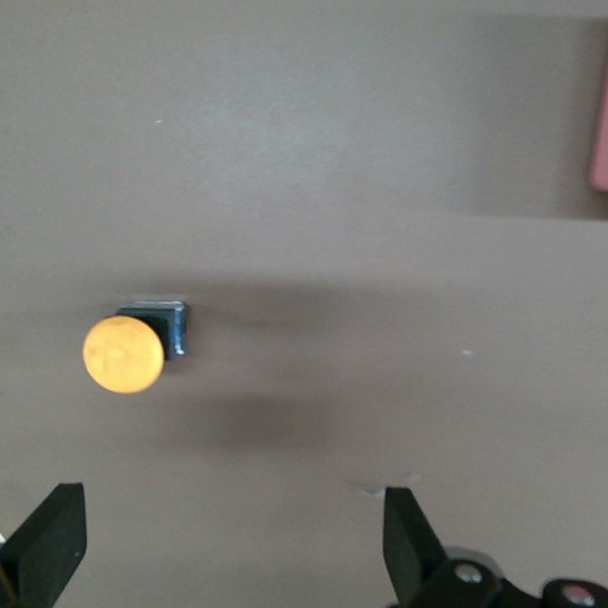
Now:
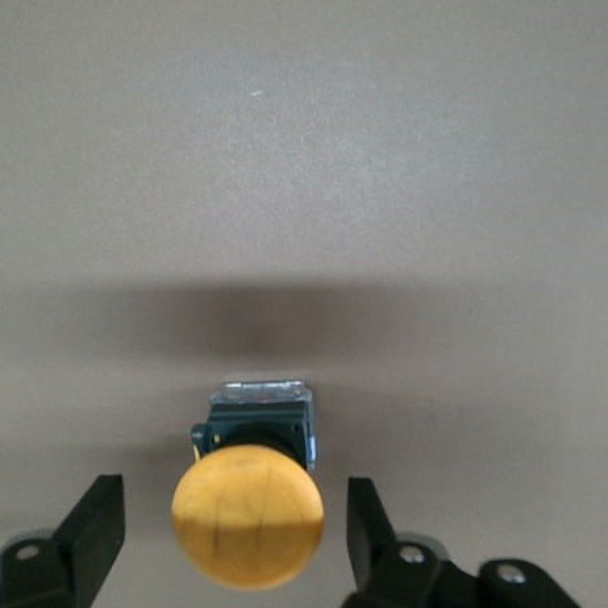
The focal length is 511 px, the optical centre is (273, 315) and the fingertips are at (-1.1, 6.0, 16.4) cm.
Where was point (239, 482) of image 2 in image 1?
[117, 332]
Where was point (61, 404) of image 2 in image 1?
[30, 309]
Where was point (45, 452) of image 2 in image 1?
[20, 339]
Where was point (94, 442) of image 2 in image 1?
[51, 335]
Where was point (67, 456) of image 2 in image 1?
[34, 342]
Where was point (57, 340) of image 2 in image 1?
[29, 268]
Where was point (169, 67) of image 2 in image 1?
[106, 103]
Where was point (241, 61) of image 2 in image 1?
[149, 102]
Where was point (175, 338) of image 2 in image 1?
[104, 274]
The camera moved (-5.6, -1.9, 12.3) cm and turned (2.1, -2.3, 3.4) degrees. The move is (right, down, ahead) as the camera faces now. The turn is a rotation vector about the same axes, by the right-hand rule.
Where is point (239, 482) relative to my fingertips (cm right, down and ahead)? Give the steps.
Match in image 1: (117, 332)
Lens distortion: small
With the camera's turn undone = (117, 332) rotated by (-2.1, 2.3, -3.4) degrees = (141, 359)
Parallax in y = 359 - 482 = -123 px
Pixels from centre = 359 - 315 = 44 px
Depth = (focal length × move down - pixels from centre × move ahead) / parallax = (511 × (-1.9) - 44 × 12.3) / (-123) = (-970.9 - 541.2) / (-123) = -1512.1 / (-123) = 12.3 cm
Right of the camera = (x - centre x) × depth / focal length = (239 - 273) × 12.3 / 511 = -0.8 cm
Down from the camera = (y - centre y) × depth / focal length = (482 - 315) × 12.3 / 511 = 4.0 cm
Offset = (right, down, depth) - fingertips = (-0.8, 4.0, 12.3) - (-1.1, 6.0, 16.4) = (0.3, -2.0, -4.1) cm
Would closing now pinch that exact spot? no
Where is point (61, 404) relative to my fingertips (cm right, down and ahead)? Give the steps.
Match in image 1: (30, 309)
Lens distortion: small
With the camera's turn undone = (30, 309) rotated by (-2.1, 2.3, -3.4) degrees = (55, 341)
Parallax in y = 341 - 404 = -63 px
Pixels from centre = 341 - 315 = 26 px
Depth = (focal length × move down - pixels from centre × move ahead) / parallax = (511 × (-1.9) - 26 × 12.3) / (-63) = (-970.9 - 319.8) / (-63) = -1290.7 / (-63) = 20.5 cm
Right of the camera = (x - centre x) × depth / focal length = (61 - 273) × 20.5 / 511 = -8.5 cm
Down from the camera = (y - centre y) × depth / focal length = (404 - 315) × 20.5 / 511 = 3.6 cm
Offset = (right, down, depth) - fingertips = (-8.5, 3.6, 20.5) - (-1.1, 6.0, 16.4) = (-7.4, -2.4, 4.1) cm
Would closing now pinch that exact spot? no
